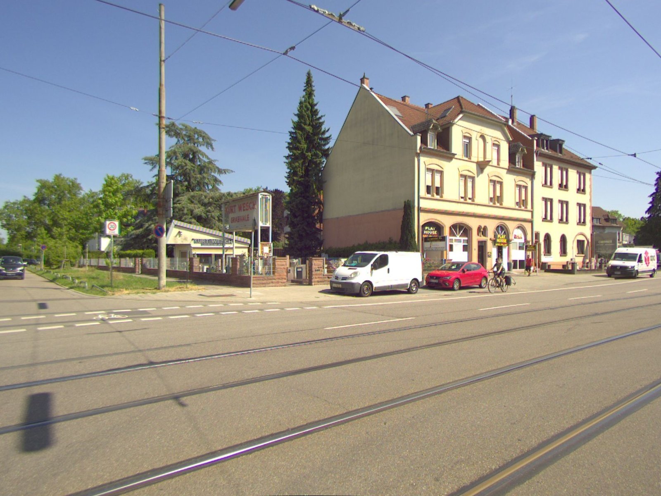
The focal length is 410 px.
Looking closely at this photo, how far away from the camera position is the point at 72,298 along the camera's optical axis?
43.6 feet

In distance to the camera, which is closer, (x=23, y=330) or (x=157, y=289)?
(x=23, y=330)

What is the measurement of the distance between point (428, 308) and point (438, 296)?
174 inches

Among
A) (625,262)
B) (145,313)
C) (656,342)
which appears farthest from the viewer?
(625,262)

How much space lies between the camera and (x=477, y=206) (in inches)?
1397

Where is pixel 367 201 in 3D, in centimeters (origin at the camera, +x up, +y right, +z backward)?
(382, 316, -3494)

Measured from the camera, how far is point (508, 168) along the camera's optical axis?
125 ft

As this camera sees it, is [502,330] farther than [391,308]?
No

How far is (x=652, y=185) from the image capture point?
7470 centimetres

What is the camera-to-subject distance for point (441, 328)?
8498 mm

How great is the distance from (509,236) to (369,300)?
2812cm

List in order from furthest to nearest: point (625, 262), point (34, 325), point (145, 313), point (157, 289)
point (625, 262)
point (157, 289)
point (145, 313)
point (34, 325)

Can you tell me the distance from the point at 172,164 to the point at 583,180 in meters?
59.6

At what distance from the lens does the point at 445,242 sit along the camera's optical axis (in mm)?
32964

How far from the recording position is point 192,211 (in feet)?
209

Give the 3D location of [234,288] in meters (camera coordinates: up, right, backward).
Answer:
(-1.70, -4.21, -17.55)

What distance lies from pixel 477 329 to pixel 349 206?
29.0m

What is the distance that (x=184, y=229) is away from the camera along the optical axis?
33612mm

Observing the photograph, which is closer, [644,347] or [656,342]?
[644,347]

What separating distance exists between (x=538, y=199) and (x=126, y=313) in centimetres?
4102

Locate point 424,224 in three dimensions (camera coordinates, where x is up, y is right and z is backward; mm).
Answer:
(1741, 7314, -32020)

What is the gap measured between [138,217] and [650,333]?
225 ft

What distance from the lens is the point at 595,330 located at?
8.47m
